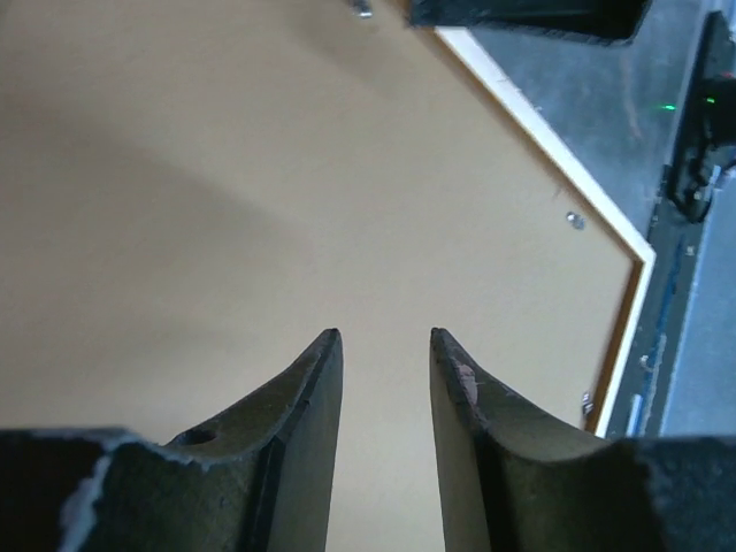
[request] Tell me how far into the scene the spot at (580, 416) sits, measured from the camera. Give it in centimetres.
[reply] It's about 37 cm away.
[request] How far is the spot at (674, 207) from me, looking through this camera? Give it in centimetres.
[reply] Close to 46 cm.
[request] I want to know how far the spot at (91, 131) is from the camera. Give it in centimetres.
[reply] 16 cm or so.
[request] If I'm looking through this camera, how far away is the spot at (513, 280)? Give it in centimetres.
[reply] I'd estimate 30 cm.
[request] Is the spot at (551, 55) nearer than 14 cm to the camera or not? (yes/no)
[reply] no
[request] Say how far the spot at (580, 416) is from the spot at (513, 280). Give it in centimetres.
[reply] Around 15 cm, point to point.
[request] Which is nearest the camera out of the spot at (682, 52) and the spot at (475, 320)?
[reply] I'd say the spot at (475, 320).
